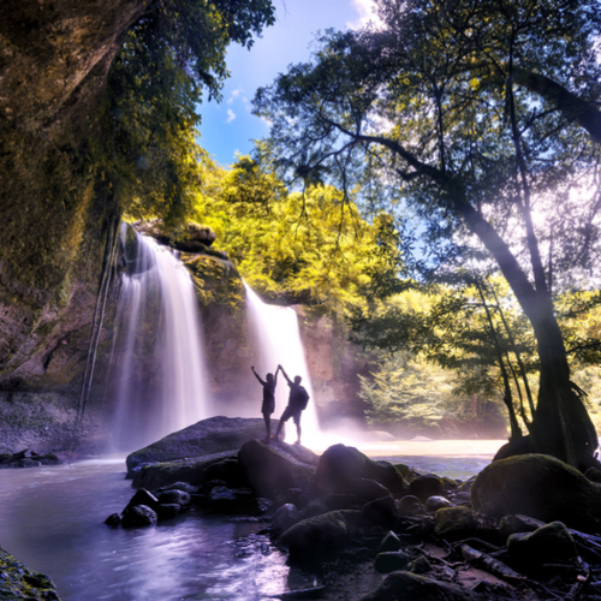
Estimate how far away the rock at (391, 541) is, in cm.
377.4
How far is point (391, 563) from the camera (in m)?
3.354
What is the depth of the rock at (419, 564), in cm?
312.7
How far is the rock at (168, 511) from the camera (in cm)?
534.4
